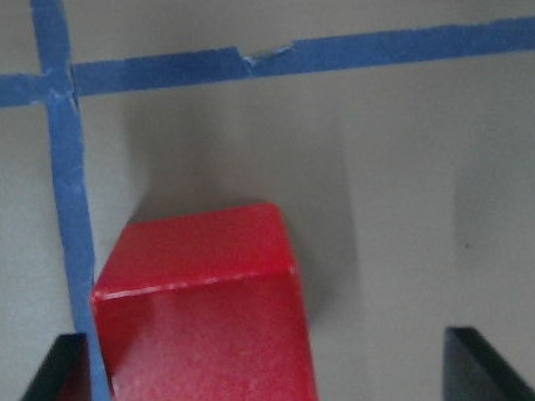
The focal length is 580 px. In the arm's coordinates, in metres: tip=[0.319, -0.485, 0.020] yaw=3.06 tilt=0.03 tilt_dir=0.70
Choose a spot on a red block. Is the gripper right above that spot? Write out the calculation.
Red block: pixel (198, 298)
Where the gripper would land: (263, 346)
Offset right in the picture ~ -0.016 m
Offset up in the picture ~ 0.023 m
Picture right, in the arm's axes = (cos(yaw), sin(yaw)) = (cos(3.06), sin(3.06)) = (-0.997, 0.082)
Picture up, in the arm's axes = (-sin(yaw), cos(yaw)) = (-0.082, -0.997)
Move = offset right * picture right + offset up * picture up = -0.016 * (-0.997, 0.082) + 0.023 * (-0.082, -0.997) = (0.014, -0.024) m
Target = tip + move = (0.319, -0.485) + (0.014, -0.024) = (0.333, -0.509) m
Length of the move = sqrt(0.014**2 + (-0.024)**2) = 0.028 m
Lined up (within 0.02 m)? 0.028 >= 0.02, so no
